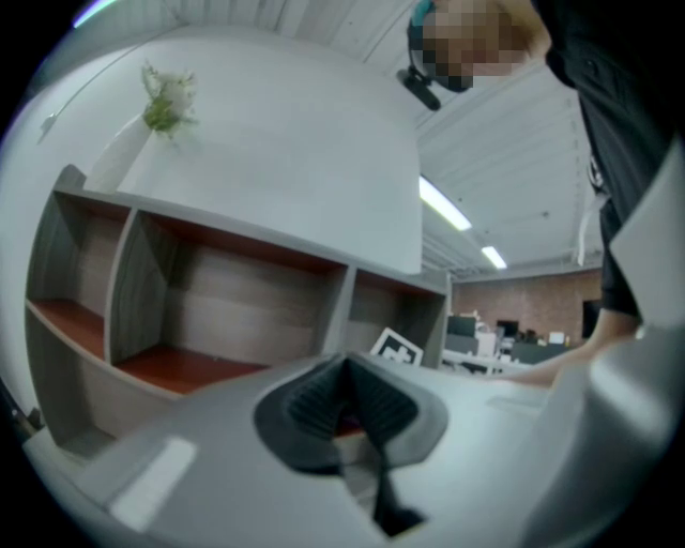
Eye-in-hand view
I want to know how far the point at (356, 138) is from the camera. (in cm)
44.3 centimeters
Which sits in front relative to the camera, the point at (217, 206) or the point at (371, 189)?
the point at (217, 206)
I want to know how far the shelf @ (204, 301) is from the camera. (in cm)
24.0 centimeters
